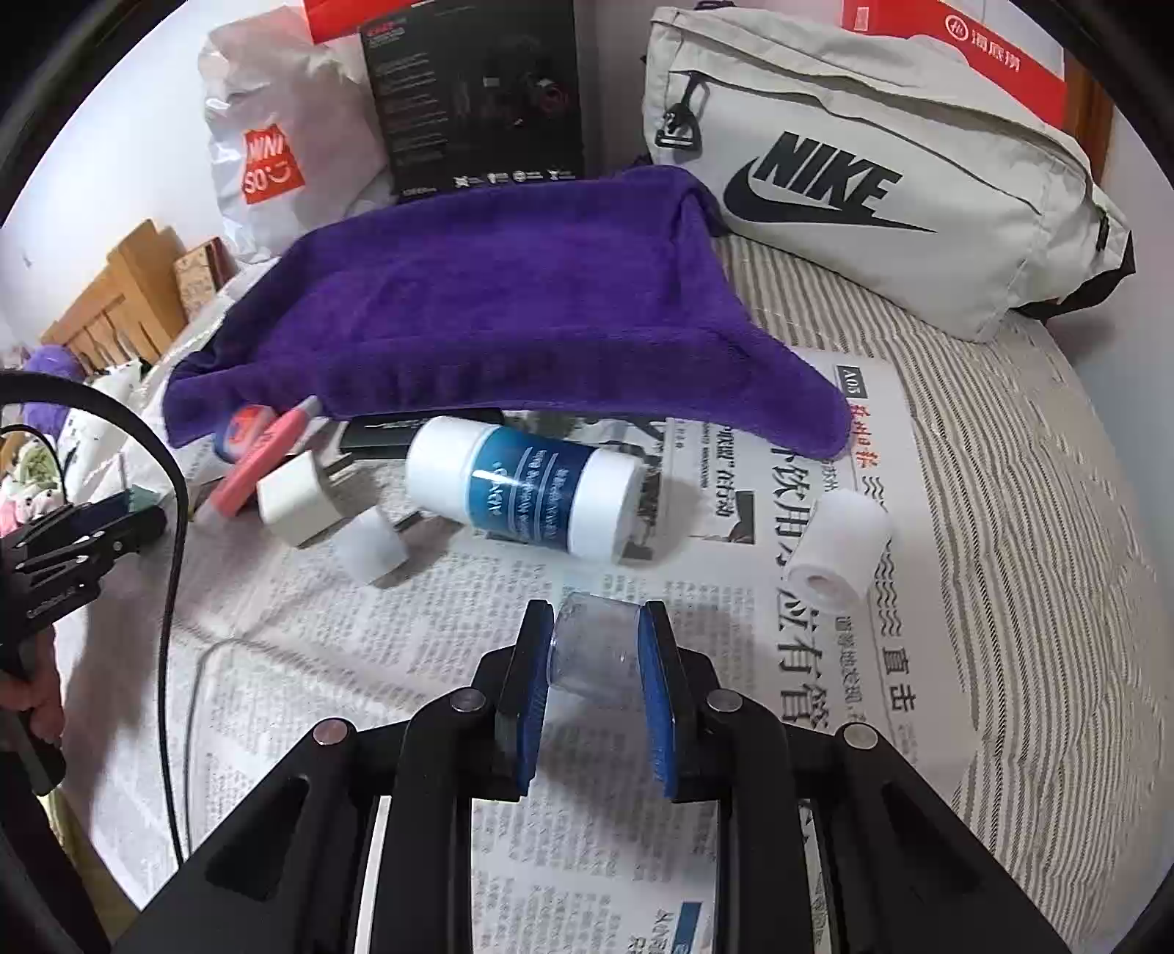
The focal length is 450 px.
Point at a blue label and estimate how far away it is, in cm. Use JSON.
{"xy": [523, 497], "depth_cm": 13.3}
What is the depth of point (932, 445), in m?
0.17
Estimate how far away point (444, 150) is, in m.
0.33
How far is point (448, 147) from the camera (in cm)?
32.8
